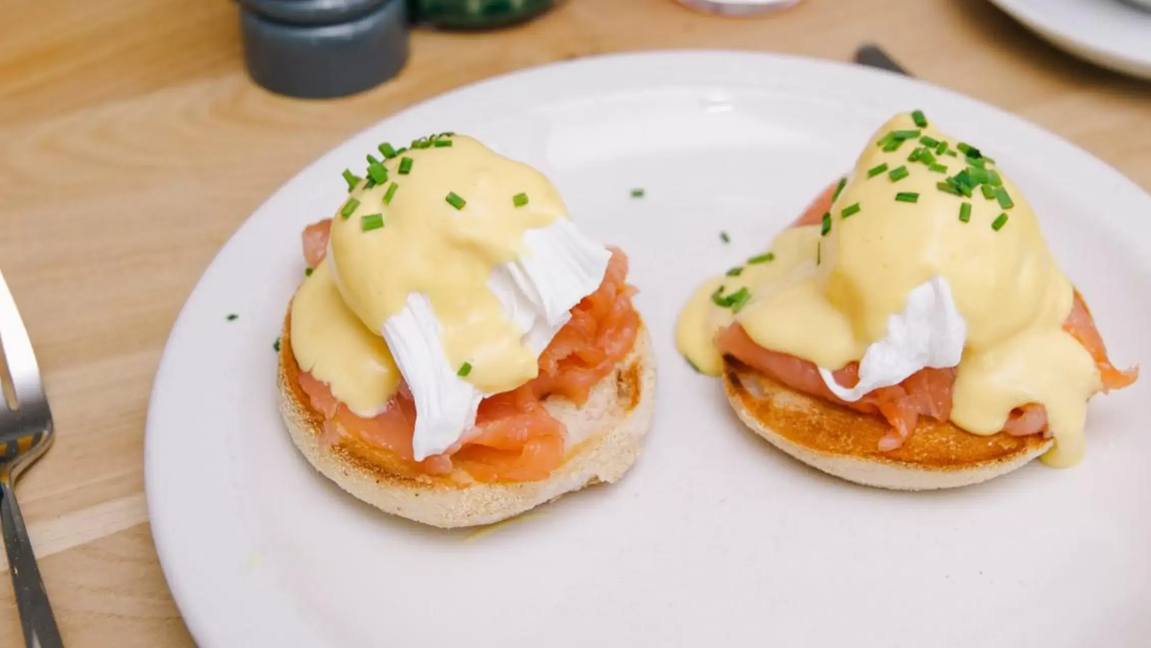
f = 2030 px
Who's closer to the camera, the spot at pixel (422, 170) or the spot at pixel (624, 183)? Answer in a sentence. Comparing the spot at pixel (422, 170) with the spot at pixel (624, 183), the nearer to the camera is the spot at pixel (422, 170).
Compute the depth of the toasted english muffin half at (465, 498) in camera coordinates. Measure in millimeters. Answer in a sentence. The toasted english muffin half at (465, 498) lies at roughly 463 millimeters from the camera.
I need to know if the spot at pixel (1048, 369) is closer than 200 millimeters to the camera. Yes or no? No
